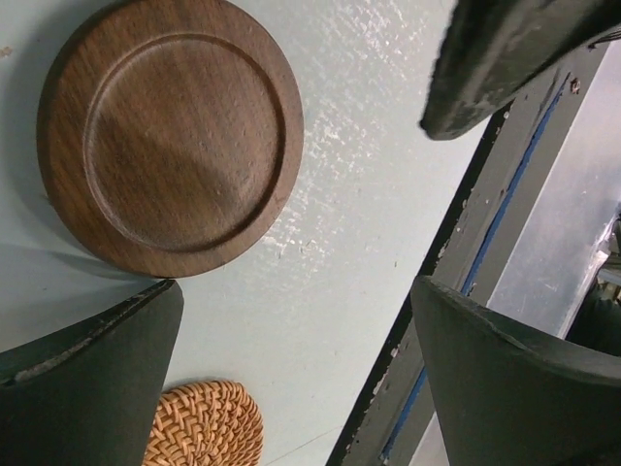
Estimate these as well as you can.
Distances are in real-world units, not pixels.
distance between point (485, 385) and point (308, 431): 7.2 inches
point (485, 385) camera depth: 3.6 inches
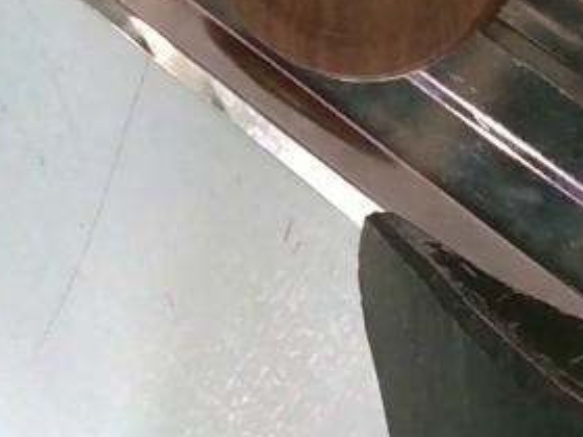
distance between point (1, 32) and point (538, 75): 7.6 inches
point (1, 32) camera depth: 12.5 inches
